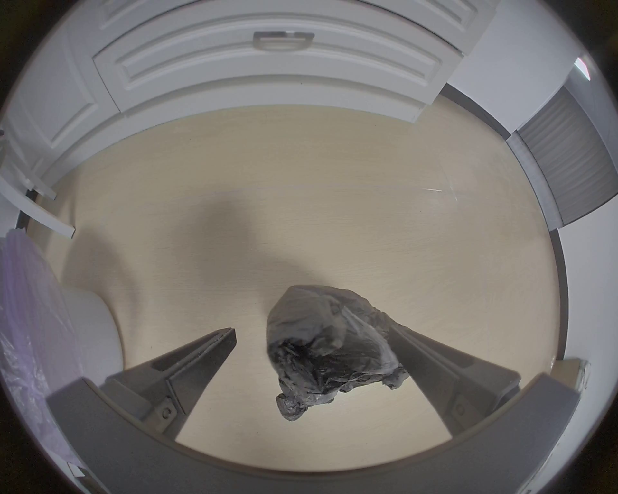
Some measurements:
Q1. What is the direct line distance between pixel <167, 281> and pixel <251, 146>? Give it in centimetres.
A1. 26.9 centimeters

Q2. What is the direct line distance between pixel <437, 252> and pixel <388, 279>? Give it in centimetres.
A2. 12.7 centimeters

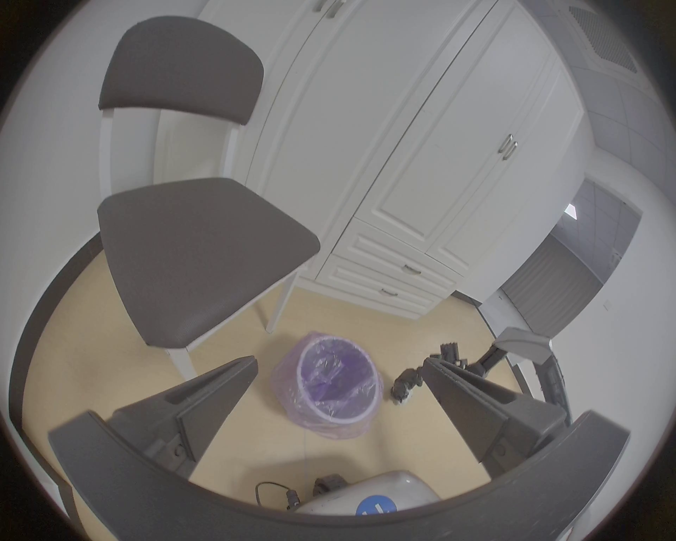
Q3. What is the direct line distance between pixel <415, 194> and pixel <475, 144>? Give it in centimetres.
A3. 31.7 centimeters

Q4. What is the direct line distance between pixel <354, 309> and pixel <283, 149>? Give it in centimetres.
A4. 81.5 centimeters

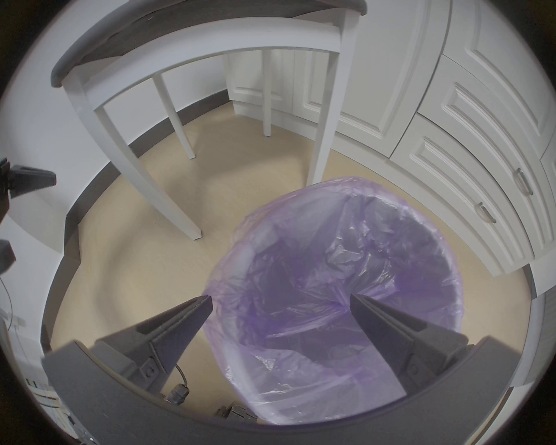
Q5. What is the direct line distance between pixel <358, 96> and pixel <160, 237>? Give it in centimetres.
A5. 72.5 centimeters

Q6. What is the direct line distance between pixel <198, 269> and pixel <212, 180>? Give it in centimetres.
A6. 29.4 centimeters

